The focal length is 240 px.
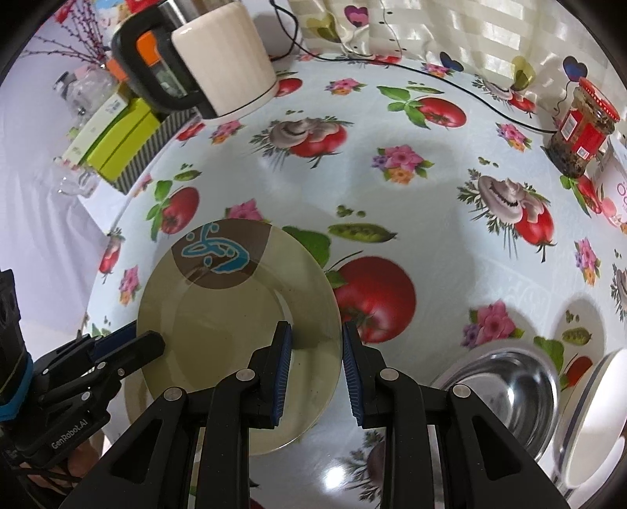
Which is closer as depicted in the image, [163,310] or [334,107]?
[163,310]

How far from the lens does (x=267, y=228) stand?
13.8 cm

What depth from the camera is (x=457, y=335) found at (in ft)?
0.497

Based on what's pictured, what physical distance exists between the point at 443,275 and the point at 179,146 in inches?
15.91

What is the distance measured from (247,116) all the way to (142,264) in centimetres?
25.1

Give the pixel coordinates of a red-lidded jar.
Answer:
(584,133)

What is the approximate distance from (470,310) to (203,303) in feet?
0.637

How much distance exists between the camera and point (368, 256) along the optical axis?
18.7cm

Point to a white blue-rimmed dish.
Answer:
(596, 423)

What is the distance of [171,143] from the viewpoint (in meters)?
0.337

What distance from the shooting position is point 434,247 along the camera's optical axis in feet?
0.579

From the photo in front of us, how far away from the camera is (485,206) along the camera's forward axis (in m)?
0.175

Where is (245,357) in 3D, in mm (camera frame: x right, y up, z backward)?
(-41, -55, -135)

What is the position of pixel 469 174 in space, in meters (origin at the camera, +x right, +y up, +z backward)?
(0.154, 0.091, -0.189)

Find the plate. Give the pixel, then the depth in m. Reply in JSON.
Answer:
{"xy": [235, 313], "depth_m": 0.141}

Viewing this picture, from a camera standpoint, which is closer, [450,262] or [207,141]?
[450,262]

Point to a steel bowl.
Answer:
(506, 388)

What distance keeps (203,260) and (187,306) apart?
0.035m

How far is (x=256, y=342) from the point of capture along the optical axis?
0.135 metres

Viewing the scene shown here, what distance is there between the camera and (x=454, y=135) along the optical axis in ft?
0.679

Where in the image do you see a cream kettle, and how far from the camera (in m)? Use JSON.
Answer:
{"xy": [220, 71], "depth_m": 0.221}

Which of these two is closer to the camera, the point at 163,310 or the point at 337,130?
the point at 163,310
